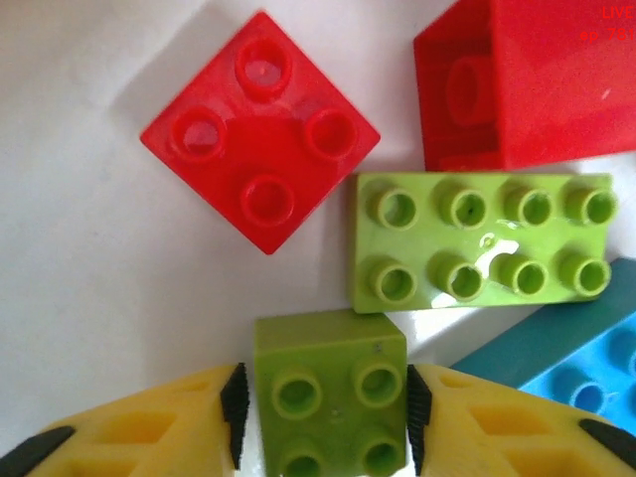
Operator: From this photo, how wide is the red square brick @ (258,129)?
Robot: It's about 3.1 centimetres across.
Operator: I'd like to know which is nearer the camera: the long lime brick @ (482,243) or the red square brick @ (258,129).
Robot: That's the red square brick.
